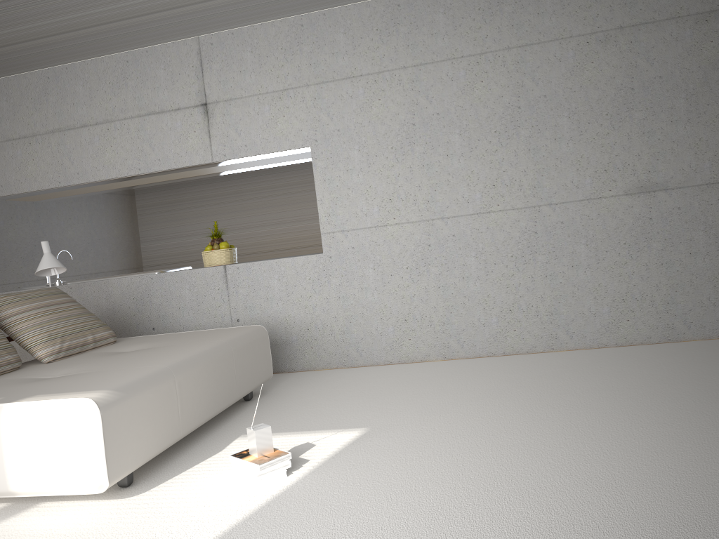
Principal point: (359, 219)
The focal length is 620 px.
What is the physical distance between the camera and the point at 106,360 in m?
4.00

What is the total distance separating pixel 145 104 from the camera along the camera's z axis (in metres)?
5.85

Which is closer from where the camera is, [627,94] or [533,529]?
[533,529]

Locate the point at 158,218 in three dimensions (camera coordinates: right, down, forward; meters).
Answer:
(-3.35, -0.02, 10.34)

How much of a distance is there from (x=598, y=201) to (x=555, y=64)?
116 cm

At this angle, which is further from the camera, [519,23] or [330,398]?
[519,23]

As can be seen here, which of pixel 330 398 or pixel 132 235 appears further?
pixel 132 235

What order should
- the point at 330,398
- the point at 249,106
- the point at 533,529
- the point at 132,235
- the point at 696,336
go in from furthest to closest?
the point at 132,235
the point at 249,106
the point at 696,336
the point at 330,398
the point at 533,529

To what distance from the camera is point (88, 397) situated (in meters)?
2.88

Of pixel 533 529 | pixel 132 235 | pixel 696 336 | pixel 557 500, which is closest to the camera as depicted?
pixel 533 529

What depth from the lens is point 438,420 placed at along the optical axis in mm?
3582

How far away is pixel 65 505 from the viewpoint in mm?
2965

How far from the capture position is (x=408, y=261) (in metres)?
5.29

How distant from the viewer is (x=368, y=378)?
16.0ft

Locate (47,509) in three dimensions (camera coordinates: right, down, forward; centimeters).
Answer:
(-148, 137, 294)

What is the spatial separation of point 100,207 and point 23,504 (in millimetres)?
7036

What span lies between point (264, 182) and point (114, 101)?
412cm

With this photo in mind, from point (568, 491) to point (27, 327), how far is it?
362 cm

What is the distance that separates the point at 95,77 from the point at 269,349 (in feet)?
10.5

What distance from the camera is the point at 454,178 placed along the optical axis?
5209mm

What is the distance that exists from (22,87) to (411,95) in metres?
3.89

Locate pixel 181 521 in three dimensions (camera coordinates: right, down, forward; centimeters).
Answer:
(-75, 127, 262)

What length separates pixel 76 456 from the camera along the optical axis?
284 centimetres
